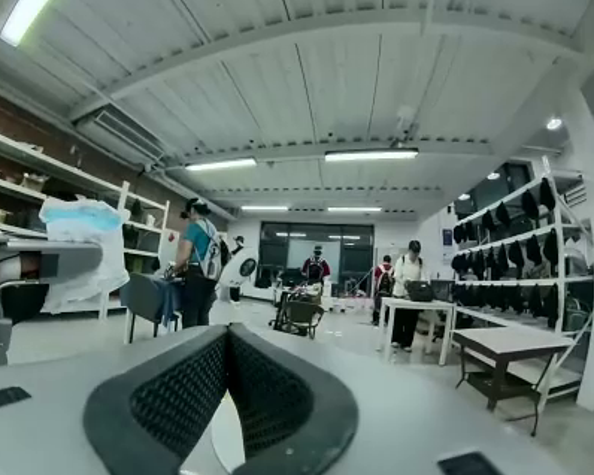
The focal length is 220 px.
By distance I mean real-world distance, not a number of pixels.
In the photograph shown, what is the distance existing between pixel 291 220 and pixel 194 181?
8.258ft

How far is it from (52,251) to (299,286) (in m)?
3.292

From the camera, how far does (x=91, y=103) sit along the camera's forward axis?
5.510 feet

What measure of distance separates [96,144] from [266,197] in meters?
3.674

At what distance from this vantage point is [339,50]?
64.74 inches

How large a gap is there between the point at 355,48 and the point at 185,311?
2.810 m

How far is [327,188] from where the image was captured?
5003 mm

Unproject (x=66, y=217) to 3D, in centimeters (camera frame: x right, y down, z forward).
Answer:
(-19.1, -1.3, 12.6)

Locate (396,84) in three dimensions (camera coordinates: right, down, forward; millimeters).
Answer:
(1089, -1488, 2021)

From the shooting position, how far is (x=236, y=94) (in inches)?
85.07

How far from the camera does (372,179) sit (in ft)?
14.435

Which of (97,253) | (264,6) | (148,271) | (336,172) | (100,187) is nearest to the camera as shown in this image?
(97,253)

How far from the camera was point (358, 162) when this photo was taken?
370.7 centimetres

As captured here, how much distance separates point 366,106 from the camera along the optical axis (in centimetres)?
240.3

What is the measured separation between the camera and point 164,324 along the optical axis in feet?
5.355

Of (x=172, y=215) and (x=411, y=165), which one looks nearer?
(x=411, y=165)

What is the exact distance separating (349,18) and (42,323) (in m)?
4.033

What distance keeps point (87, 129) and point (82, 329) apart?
8.792 ft

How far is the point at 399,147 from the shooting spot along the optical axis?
8.508ft

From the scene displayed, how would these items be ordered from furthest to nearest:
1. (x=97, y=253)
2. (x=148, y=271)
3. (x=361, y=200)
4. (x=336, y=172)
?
(x=361, y=200)
(x=336, y=172)
(x=148, y=271)
(x=97, y=253)

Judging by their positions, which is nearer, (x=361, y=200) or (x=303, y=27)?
(x=303, y=27)

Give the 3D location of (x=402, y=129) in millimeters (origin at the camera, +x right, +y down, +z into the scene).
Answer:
(1414, -1336, 2746)

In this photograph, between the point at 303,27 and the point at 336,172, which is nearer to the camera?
the point at 303,27
